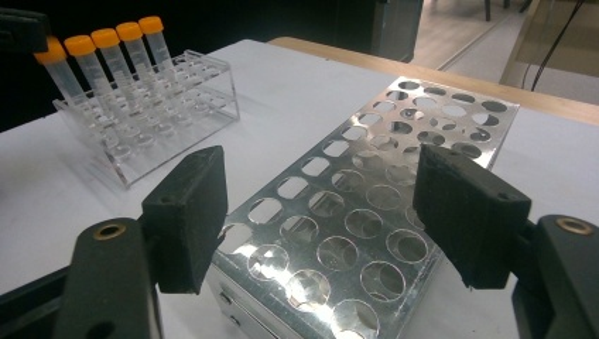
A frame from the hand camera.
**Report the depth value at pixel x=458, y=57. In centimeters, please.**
Roughly 225.7 centimeters.

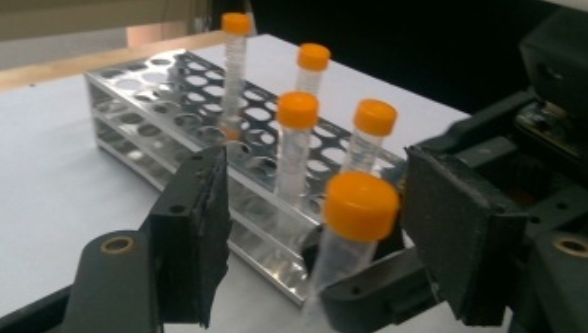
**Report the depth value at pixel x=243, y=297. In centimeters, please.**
Roughly 24.3 centimeters.

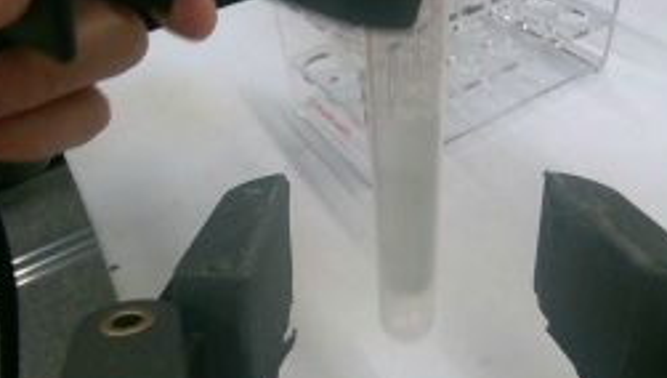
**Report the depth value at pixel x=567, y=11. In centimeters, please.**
Roughly 30.6 centimeters.

